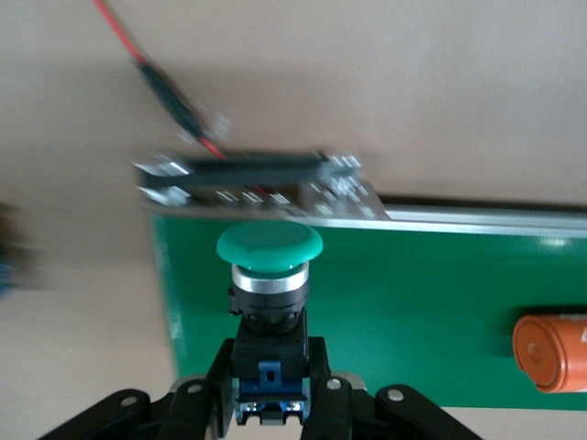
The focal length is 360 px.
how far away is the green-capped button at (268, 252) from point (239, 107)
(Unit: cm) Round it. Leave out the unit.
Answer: 14
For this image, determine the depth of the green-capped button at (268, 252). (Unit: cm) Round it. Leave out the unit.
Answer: 12
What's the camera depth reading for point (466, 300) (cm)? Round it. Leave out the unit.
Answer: 22
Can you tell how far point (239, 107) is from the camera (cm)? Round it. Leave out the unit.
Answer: 23
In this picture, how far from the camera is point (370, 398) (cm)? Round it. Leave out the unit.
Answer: 12
